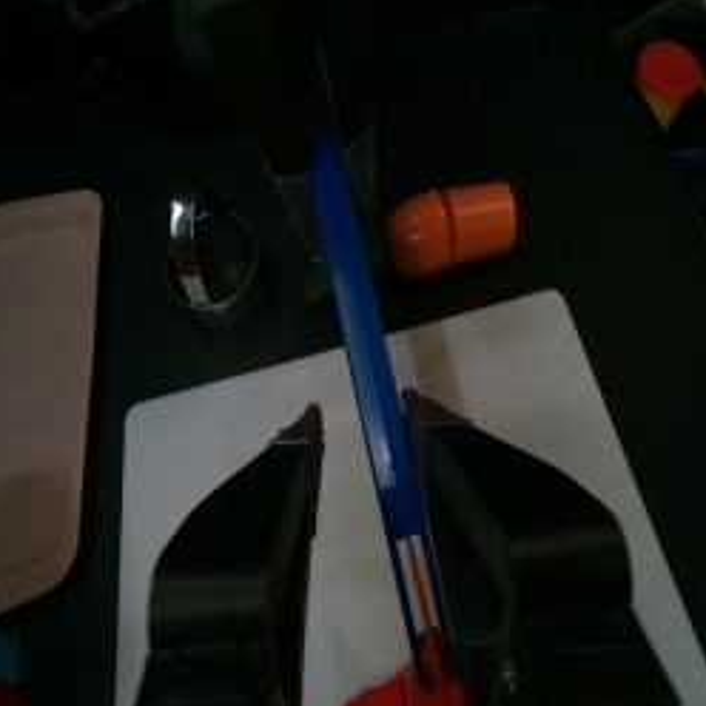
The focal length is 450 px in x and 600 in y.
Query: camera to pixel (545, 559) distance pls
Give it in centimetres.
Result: About 7.2 cm from the camera.
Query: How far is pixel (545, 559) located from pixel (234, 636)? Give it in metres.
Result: The distance is about 0.050 m.
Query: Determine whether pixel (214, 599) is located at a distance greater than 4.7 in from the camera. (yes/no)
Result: no
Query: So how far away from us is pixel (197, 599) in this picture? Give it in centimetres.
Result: About 6.9 cm from the camera.
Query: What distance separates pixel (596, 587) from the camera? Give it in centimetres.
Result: Roughly 7.2 cm from the viewpoint.
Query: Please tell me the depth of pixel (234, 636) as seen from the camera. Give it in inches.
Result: The depth is 2.7 in.
